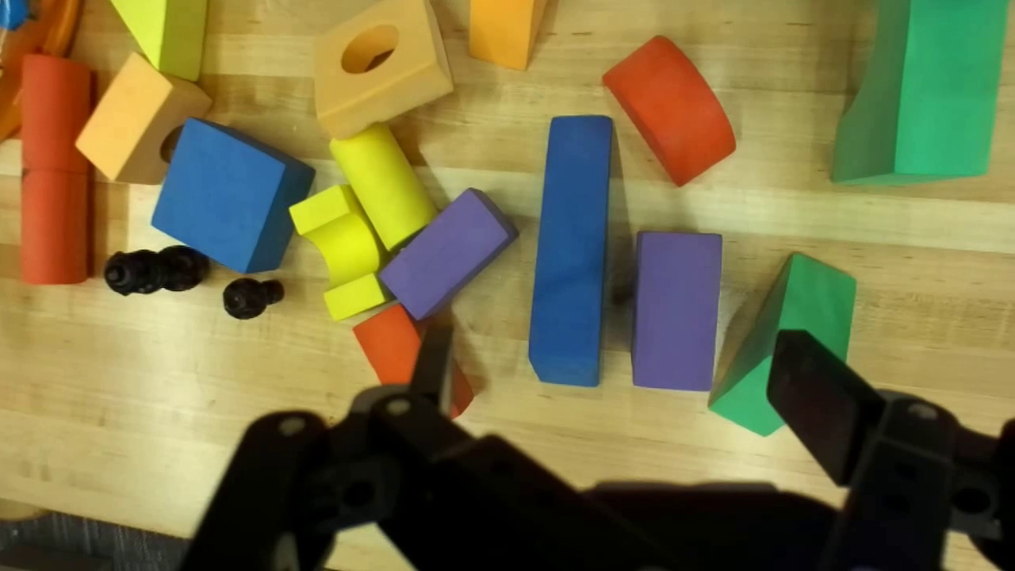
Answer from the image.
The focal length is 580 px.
Before I pick it up, is the blue block at [576, 185] wider than 2.5 inches?

Nope

From end to end, how long is the blue block at [576, 185]?

Approx. 6.2 inches

